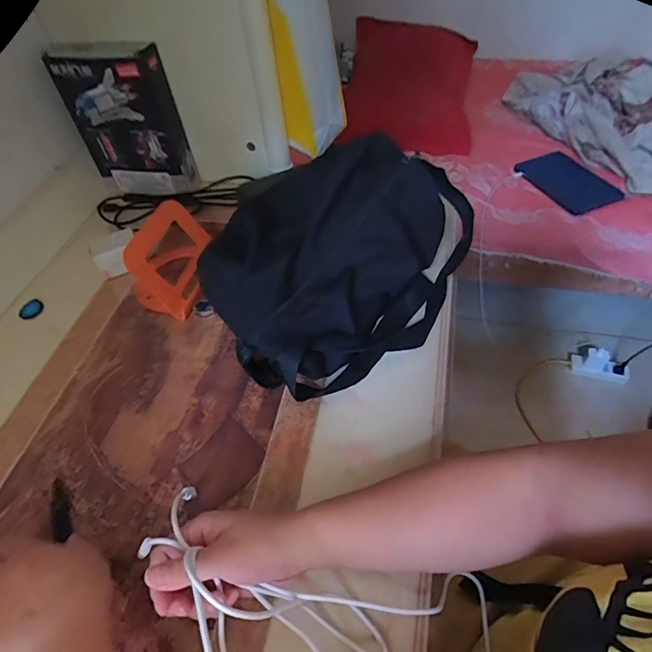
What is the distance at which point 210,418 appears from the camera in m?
0.47

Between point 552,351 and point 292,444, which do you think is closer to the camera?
point 292,444

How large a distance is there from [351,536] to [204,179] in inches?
25.18

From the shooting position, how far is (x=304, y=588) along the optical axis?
14.66 inches

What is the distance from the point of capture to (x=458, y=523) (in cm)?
33.8

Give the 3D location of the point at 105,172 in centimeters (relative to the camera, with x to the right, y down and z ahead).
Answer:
(-37.1, -25.9, 74.5)

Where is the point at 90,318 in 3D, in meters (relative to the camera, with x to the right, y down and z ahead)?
(-0.318, -0.010, 0.595)

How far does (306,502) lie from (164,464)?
0.494ft

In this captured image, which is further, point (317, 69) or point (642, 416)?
point (642, 416)

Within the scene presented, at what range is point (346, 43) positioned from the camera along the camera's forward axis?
1965 mm

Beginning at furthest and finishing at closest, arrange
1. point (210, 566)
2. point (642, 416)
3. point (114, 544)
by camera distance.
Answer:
point (642, 416)
point (114, 544)
point (210, 566)

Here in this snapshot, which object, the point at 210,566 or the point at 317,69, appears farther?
the point at 317,69

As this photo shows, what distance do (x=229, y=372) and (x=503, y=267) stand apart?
97.9cm

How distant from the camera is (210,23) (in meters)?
0.57

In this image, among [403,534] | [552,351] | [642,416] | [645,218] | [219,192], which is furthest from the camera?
[552,351]

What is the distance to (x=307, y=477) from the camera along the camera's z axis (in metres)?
0.42

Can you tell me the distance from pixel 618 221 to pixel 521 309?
357 mm

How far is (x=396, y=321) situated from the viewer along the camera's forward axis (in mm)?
541

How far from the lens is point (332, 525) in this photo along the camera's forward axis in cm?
34.1

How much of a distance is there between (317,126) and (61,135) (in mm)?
402

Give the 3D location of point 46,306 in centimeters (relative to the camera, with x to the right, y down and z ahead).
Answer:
(-38.3, -2.7, 60.6)

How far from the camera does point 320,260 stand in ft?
1.69

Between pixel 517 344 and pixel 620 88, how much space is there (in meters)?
0.88
